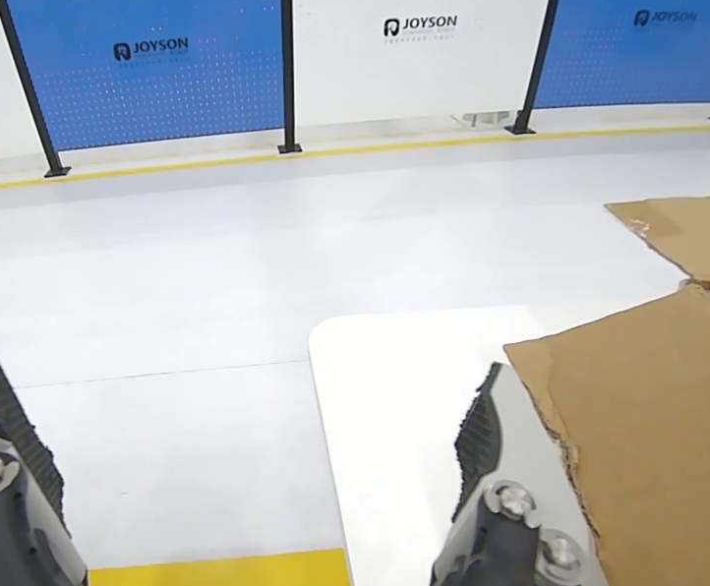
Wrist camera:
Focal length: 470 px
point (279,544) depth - 0.99 m
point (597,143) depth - 2.96 m
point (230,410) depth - 1.25 m
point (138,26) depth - 2.22 m
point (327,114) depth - 2.72 m
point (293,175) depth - 2.45 m
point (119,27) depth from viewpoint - 2.19 m
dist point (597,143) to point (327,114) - 1.48 m
